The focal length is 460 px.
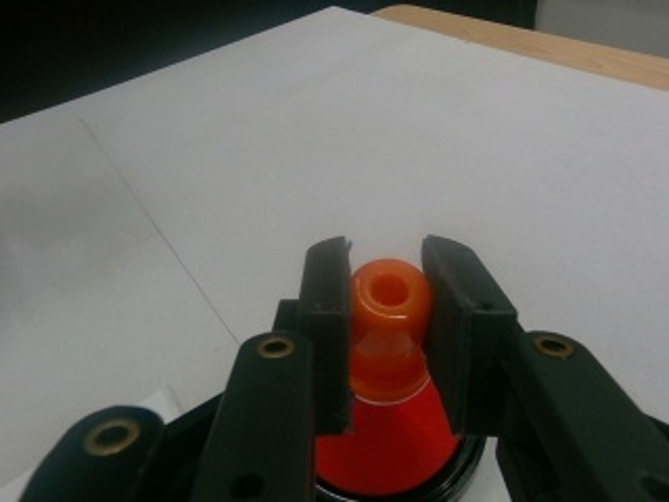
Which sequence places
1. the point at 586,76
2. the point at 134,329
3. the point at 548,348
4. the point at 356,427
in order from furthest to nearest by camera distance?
1. the point at 586,76
2. the point at 134,329
3. the point at 356,427
4. the point at 548,348

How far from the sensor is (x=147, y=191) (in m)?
0.280

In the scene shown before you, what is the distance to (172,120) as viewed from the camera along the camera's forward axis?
0.348 m

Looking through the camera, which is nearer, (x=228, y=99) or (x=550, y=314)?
(x=550, y=314)

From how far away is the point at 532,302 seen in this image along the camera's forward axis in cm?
17.8

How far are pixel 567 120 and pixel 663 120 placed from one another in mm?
52

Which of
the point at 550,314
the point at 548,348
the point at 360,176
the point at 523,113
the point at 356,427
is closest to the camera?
the point at 548,348

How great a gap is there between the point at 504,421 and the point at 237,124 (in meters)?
0.297

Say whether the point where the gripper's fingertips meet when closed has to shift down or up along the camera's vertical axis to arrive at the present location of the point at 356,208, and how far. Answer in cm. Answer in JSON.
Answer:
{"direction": "up", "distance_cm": 2.9}

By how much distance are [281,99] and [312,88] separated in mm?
26

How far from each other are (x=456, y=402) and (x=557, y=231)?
6.11 inches

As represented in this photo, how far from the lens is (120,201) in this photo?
10.84 inches

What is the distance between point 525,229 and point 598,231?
0.103 feet

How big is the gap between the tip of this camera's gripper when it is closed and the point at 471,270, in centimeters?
2.9

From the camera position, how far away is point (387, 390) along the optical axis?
0.096 m

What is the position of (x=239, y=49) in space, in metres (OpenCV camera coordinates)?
(-0.091, -0.194, 0.437)

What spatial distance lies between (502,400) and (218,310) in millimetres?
148

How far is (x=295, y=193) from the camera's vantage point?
10.07 inches

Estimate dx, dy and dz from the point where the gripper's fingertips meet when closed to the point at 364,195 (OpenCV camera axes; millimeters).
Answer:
(5, -36, 133)

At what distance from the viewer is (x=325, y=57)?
39.6 cm

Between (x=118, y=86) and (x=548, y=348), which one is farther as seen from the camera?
(x=118, y=86)

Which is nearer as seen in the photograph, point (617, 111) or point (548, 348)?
point (548, 348)

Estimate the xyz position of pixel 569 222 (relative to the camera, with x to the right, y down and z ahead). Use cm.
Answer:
(10.9, -1.3, 20.7)

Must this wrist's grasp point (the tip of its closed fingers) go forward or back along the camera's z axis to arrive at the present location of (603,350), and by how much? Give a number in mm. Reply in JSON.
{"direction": "forward", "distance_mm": 46}

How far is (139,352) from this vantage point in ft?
0.622

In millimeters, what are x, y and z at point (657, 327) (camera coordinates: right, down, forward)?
(118, 28, 161)

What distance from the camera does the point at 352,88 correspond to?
344 mm
